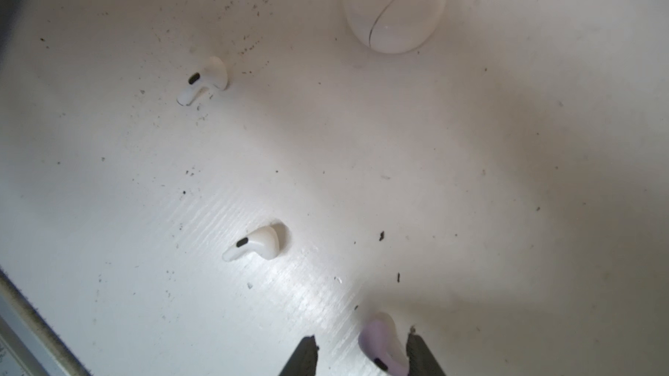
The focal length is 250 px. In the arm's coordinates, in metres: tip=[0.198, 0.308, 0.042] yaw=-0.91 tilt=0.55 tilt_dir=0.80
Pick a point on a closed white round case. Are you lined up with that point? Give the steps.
Closed white round case: at (394, 20)
Where the gripper would land: (363, 319)
Error right in the picture ~ 0.016 m
Error up in the picture ~ 0.132 m
Picture right, in the arm's axes = (cos(yaw), sin(yaw)) = (cos(-0.91), sin(-0.91)) = (0.614, -0.790)
Picture up, in the arm's axes = (-sin(yaw), cos(yaw)) = (0.790, 0.614)
Move = error right * picture right + error up * picture up = 0.016 * (0.614, -0.790) + 0.132 * (0.790, 0.614) = (0.114, 0.068) m
Goal = tip + move = (0.198, 0.308) + (0.114, 0.068) = (0.312, 0.376) m
Distance to move = sqrt(0.114**2 + 0.068**2) = 0.133 m
Lined up (within 0.02 m)? 0.133 >= 0.02, so no
